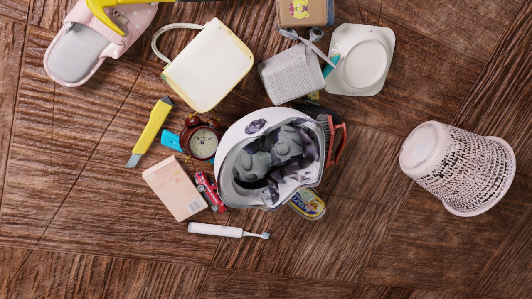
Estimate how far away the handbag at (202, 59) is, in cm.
75.8
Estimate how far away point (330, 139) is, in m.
0.880
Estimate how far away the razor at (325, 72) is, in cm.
85.1
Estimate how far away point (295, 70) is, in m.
0.758
